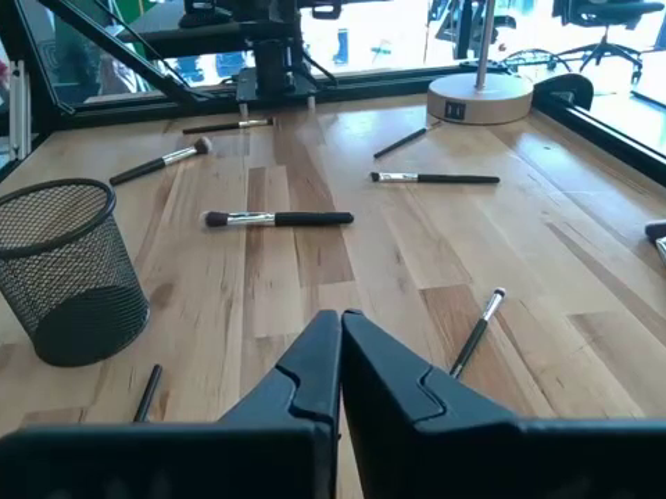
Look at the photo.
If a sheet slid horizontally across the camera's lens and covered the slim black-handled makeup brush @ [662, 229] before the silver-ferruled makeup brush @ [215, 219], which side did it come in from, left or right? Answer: Right.
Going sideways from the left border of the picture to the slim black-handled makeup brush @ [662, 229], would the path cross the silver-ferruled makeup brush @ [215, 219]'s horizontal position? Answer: Yes.
